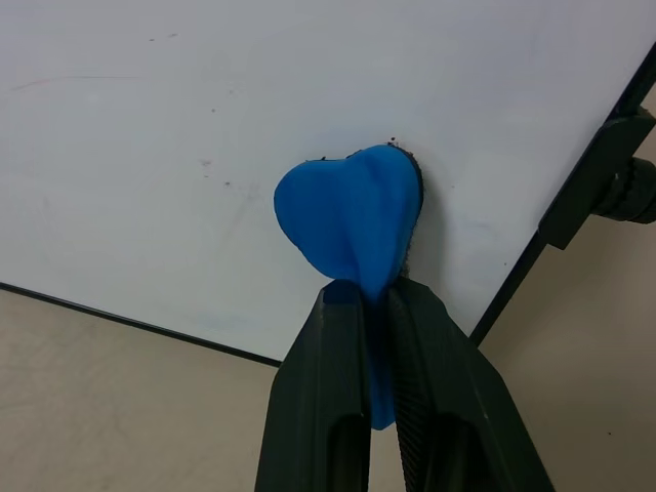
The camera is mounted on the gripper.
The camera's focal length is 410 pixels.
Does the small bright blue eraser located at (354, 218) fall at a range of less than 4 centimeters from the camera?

No

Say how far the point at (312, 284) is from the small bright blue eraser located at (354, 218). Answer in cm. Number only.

4.0

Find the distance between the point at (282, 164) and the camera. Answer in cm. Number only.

10.2

